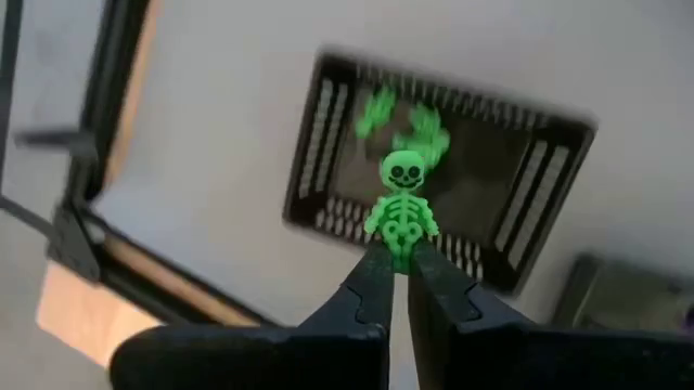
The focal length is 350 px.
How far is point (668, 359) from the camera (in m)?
0.033
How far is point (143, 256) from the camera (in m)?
0.318
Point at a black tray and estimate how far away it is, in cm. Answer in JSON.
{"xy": [500, 180], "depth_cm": 23.9}
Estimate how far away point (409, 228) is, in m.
0.100
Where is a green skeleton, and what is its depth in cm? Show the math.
Pixel: (401, 218)
Endpoints: (367, 219), (427, 206)
Size in pixels = √((427 − 367)² + (219 − 206)²) = 61 px
True size ≈ 1.8 cm
Depth = focal length × true size / size in pixels = 350 × 1.8 / 61 = 10.3 cm
